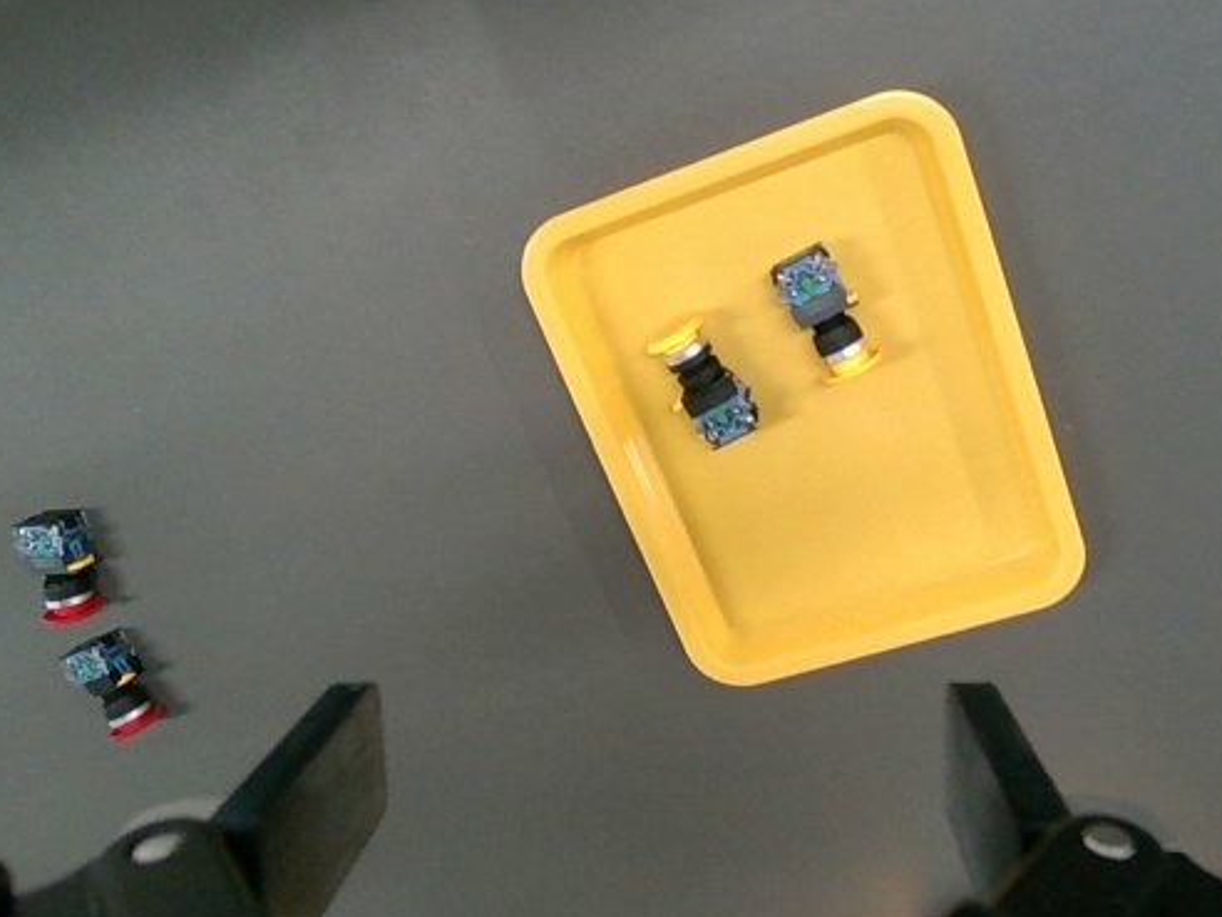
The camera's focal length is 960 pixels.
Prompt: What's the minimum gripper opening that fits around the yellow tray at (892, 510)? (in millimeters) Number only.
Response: 262

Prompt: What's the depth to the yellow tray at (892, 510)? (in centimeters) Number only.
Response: 62.2

